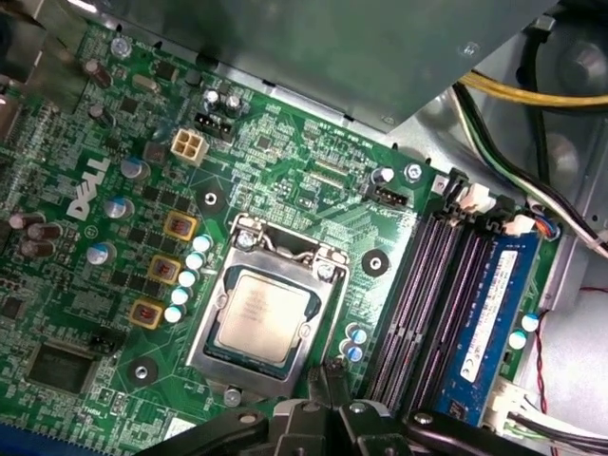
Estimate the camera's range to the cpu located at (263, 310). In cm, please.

Around 15.2 cm.

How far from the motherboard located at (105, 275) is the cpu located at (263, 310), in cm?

Around 6.5 cm.

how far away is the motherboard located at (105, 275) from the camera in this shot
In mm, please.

Around 150 mm.

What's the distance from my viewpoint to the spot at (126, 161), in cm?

Around 14.5 cm.

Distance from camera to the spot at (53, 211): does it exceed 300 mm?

Nope.

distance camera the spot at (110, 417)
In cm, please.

Around 14.9 cm.

